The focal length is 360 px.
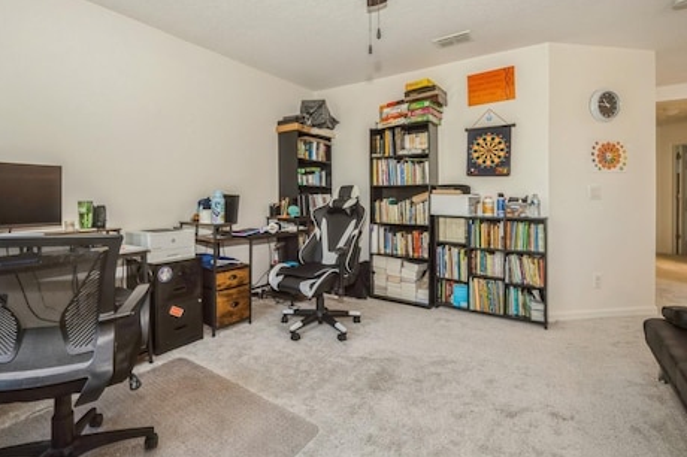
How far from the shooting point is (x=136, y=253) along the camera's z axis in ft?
7.39

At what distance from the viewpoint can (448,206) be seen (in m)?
3.64

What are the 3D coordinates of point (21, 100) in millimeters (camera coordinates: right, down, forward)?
(-2095, -832, 2050)

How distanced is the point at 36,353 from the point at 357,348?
199cm

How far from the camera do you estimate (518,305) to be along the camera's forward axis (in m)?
3.45

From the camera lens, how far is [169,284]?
252 cm

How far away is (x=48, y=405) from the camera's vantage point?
72.3 inches

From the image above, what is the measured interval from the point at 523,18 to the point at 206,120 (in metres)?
2.83

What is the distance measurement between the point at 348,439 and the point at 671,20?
12.5ft

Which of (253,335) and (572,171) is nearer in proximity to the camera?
(253,335)

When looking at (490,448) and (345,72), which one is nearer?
(490,448)

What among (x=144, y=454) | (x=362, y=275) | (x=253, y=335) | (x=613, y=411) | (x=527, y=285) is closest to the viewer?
(x=144, y=454)

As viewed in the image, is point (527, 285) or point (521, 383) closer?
point (521, 383)

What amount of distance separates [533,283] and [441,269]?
78 cm

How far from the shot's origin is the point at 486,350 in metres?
2.80

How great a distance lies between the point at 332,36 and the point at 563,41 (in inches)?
82.0

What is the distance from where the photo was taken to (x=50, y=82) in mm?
2174

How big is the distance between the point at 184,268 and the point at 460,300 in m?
2.58

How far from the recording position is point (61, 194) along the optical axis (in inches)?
87.7

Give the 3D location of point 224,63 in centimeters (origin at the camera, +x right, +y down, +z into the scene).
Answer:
(-122, -168, 341)

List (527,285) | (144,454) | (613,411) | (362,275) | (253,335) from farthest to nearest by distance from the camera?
(362,275) > (527,285) > (253,335) > (613,411) > (144,454)

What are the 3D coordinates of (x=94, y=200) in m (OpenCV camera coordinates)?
(-1.89, -0.21, 2.50)

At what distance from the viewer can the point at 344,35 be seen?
304cm
